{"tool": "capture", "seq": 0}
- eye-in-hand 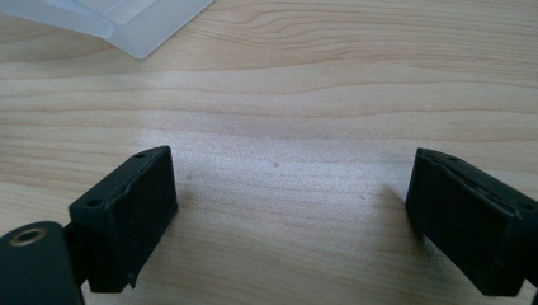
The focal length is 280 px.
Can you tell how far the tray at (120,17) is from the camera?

14.4cm

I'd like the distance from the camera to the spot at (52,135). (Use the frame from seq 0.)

11.4cm

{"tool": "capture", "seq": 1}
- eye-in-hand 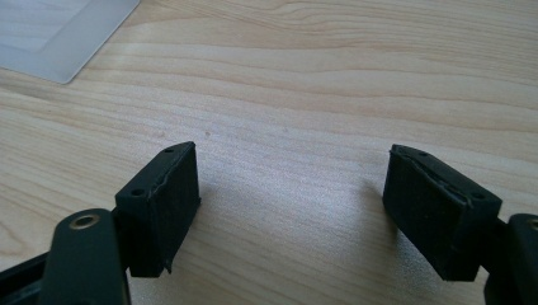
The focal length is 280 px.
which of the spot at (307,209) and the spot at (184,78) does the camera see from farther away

the spot at (184,78)

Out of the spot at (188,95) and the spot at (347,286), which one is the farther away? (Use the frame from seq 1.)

the spot at (188,95)

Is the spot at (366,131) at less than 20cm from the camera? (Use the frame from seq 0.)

yes

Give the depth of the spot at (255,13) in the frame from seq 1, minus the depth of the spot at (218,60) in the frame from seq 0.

2.5cm

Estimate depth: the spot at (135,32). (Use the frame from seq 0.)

13.9cm

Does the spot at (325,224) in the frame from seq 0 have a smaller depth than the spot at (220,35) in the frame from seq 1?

yes

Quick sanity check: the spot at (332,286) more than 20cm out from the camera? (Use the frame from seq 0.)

no

